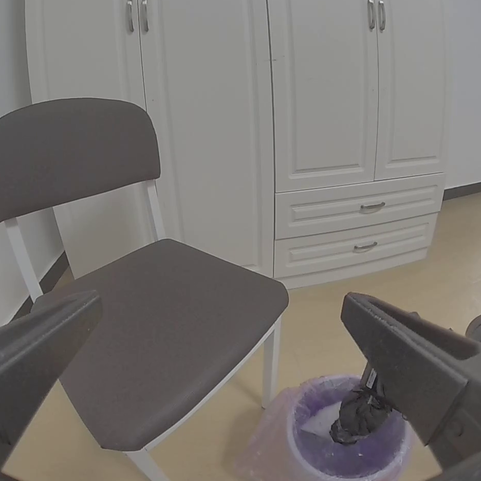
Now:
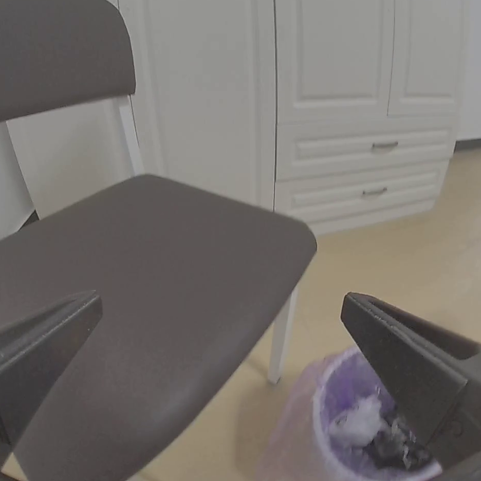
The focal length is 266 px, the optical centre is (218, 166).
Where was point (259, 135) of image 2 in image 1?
[260, 202]
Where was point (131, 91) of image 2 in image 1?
[157, 176]
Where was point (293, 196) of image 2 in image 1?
[291, 252]
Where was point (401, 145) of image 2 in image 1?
[388, 204]
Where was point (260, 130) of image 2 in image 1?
[261, 198]
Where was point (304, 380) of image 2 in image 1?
[281, 400]
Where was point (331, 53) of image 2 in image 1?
[320, 132]
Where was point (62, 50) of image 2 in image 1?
[107, 150]
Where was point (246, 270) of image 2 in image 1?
[236, 317]
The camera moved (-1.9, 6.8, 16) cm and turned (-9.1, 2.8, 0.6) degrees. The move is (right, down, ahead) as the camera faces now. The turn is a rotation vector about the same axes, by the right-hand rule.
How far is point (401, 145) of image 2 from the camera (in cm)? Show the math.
Same point in image 1: (388, 204)
Lens distortion: too large to triangulate
Estimated depth ≈ 83.1 cm
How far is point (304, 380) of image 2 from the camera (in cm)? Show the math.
Same point in image 1: (281, 400)
Lens distortion: too large to triangulate
Estimated depth ≈ 31.8 cm
